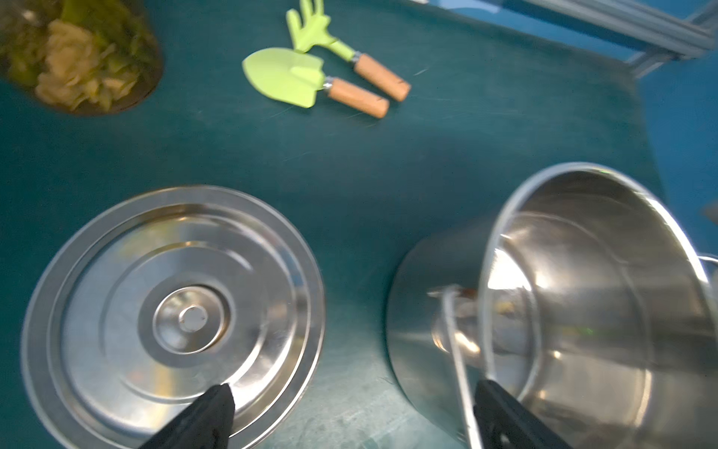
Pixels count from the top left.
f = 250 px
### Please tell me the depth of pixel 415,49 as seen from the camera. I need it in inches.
Pixel 415,49 sits about 15.5 in away.

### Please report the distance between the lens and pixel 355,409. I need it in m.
Somewhere near 0.280 m.

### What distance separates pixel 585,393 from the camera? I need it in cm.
Roughly 29.7 cm from the viewpoint.

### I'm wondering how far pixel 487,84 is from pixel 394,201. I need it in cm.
Approximately 27.5 cm.

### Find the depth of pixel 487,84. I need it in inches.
Estimated at 16.8 in.

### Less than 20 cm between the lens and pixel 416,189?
nope

